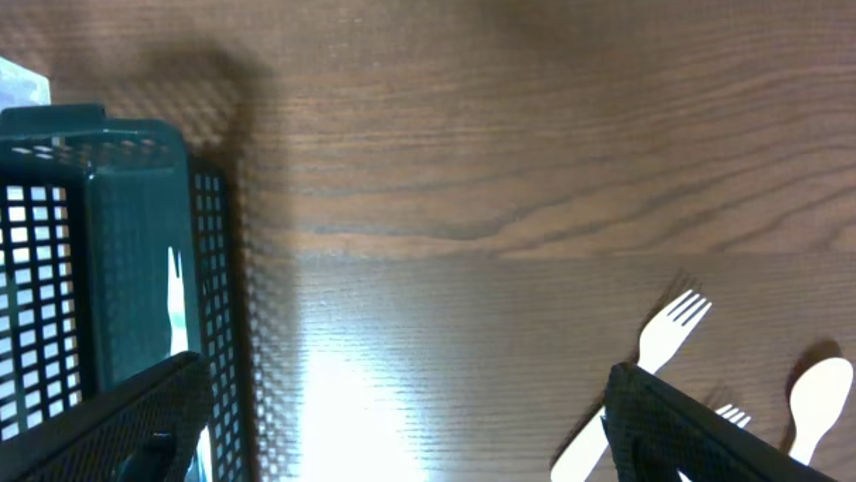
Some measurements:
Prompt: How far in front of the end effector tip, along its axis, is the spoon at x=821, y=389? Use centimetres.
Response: 16.1 cm.

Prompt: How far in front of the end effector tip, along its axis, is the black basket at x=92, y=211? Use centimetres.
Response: 21.8 cm.

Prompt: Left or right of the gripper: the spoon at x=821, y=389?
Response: Right.

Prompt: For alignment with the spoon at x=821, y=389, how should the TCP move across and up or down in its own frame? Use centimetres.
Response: 27.7 cm right, 15.4 cm down.

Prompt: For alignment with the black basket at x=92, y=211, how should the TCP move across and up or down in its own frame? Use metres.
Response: 0.217 m left, 0.051 m down.

